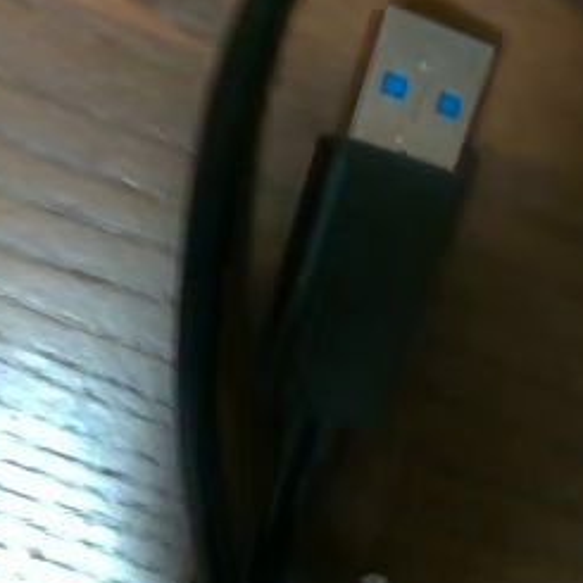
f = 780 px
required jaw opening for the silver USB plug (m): 0.012
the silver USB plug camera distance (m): 0.076
